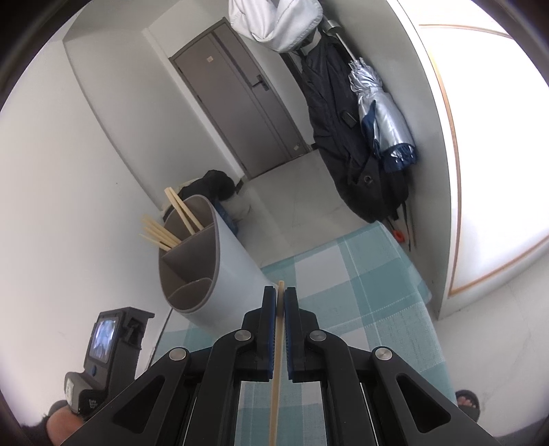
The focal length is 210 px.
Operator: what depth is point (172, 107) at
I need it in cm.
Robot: Around 163.9 centimeters.
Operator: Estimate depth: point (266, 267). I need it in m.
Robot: Around 0.363 meters.
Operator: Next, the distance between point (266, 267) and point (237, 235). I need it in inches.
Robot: Around 48.2 inches.
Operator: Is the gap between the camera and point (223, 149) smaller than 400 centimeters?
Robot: Yep.
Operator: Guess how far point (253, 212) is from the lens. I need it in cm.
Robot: Around 173.3 centimeters.
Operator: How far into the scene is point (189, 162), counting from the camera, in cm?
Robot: Around 171.9 centimeters.
